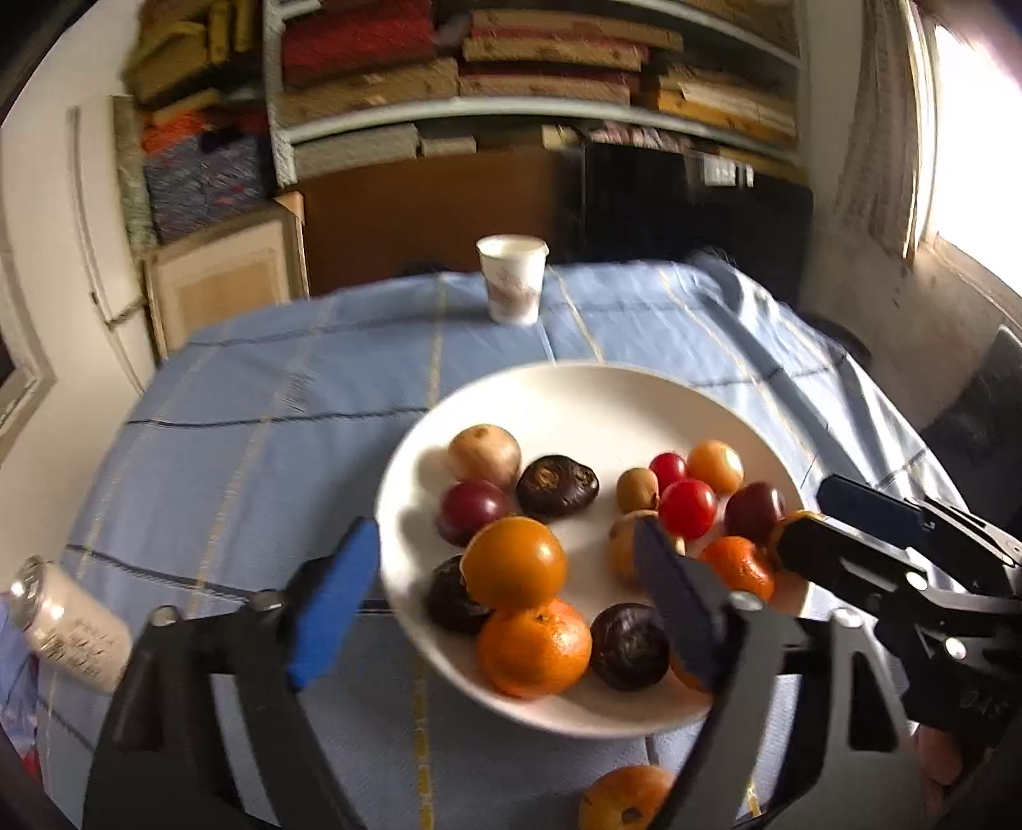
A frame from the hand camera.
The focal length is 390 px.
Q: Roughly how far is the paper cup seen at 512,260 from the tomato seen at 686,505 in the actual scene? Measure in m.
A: 0.283
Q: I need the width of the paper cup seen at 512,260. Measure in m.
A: 0.061
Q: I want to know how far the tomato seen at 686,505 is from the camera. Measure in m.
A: 0.201
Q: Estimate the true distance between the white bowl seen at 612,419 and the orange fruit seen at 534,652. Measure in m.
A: 0.198
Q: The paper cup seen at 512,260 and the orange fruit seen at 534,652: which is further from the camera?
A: paper cup
